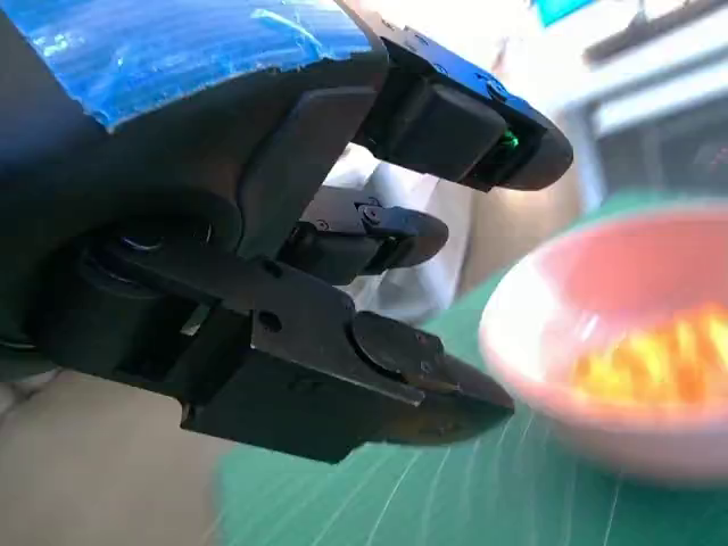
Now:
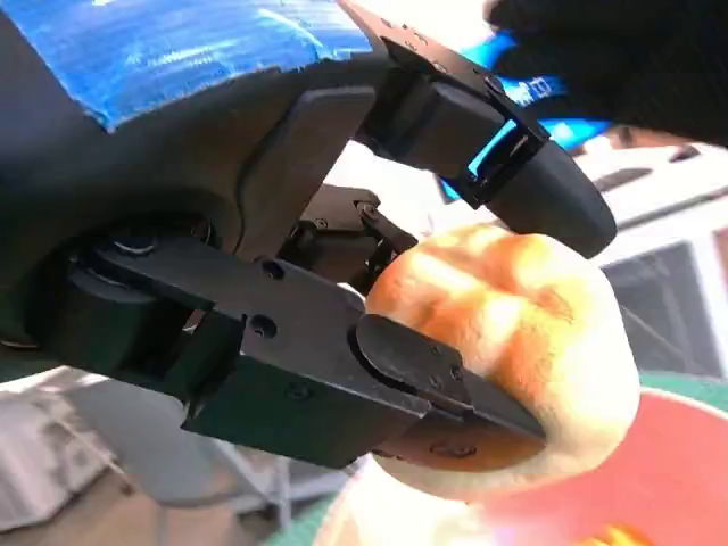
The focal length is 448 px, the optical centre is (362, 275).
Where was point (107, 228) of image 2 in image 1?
on the gripper
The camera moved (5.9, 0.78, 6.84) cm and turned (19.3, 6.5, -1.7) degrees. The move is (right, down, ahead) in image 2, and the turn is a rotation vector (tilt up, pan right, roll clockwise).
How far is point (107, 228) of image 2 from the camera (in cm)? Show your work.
Same point in image 1: it moves with the camera, so can't triangulate
Estimated depth ≈ 5.8 cm
